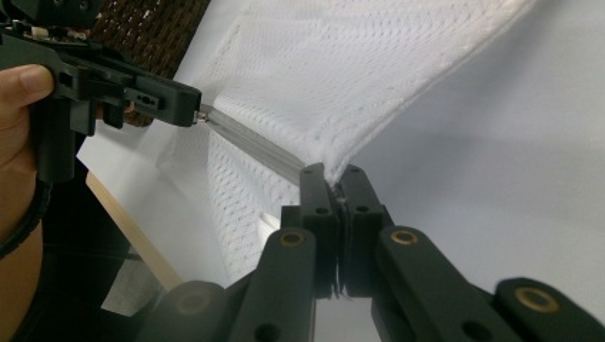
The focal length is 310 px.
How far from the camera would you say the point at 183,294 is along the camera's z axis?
0.183 ft

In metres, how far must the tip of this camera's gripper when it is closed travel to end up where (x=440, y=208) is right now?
0.055

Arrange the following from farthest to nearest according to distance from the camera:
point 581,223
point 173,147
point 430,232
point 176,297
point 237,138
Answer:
point 173,147
point 237,138
point 430,232
point 581,223
point 176,297

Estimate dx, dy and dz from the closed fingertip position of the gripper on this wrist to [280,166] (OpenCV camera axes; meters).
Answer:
(-0.021, -0.009, 0.057)

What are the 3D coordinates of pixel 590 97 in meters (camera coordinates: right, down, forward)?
(0.105, -0.027, 0.112)

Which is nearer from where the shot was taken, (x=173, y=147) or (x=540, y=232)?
(x=540, y=232)

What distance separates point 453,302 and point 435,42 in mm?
143

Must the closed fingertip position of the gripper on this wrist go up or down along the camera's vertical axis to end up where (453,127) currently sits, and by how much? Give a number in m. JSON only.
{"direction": "up", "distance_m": 0.026}

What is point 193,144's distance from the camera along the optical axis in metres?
0.300

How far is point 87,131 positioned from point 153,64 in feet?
0.634

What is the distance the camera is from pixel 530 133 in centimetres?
12.1

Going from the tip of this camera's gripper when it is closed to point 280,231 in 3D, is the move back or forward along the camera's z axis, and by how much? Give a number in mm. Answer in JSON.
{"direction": "back", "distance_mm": 40}

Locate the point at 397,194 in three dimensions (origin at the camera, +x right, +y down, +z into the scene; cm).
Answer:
(4.5, 1.1, 14.7)

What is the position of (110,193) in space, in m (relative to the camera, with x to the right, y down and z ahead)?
(-0.253, 0.030, 0.407)

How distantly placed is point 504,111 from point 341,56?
11.0cm

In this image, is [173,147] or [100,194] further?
[100,194]

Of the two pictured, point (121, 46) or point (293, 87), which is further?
point (121, 46)

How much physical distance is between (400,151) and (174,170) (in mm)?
233

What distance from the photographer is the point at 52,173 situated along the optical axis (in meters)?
0.241

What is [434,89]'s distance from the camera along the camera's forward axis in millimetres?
149

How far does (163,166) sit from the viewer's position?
32.9cm

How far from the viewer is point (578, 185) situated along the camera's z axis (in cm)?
10.6

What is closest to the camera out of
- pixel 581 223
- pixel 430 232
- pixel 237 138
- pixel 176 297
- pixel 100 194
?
pixel 176 297

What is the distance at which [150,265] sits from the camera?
27.9cm

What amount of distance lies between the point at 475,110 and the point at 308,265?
116 millimetres

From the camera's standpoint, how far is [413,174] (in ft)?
0.477

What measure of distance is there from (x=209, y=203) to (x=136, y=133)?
239 mm
